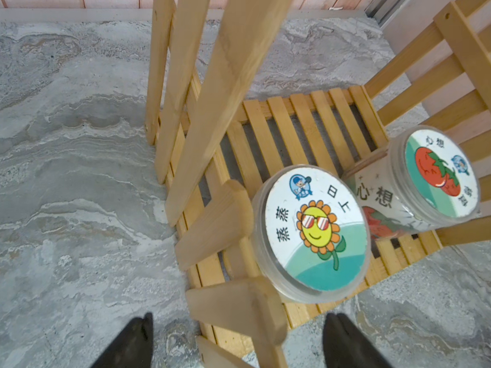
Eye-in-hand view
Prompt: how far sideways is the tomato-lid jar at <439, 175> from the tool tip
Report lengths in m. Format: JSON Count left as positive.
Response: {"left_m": -0.164}

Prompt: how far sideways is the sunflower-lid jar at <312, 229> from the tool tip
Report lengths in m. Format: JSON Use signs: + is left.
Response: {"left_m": -0.046}

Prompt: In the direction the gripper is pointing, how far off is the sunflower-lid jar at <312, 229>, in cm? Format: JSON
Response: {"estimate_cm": 8.0}

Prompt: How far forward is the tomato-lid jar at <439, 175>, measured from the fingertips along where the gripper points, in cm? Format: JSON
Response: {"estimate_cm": 14.0}

